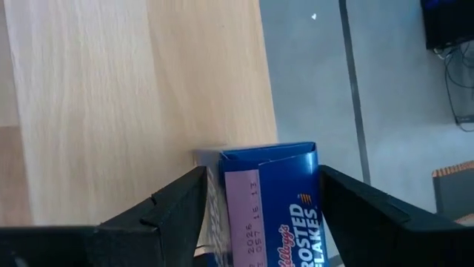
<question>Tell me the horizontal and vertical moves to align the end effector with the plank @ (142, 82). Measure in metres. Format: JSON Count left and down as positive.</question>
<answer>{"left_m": 0.088, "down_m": -0.027}</answer>
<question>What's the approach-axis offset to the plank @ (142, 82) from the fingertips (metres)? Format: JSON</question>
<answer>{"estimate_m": 0.093}</answer>
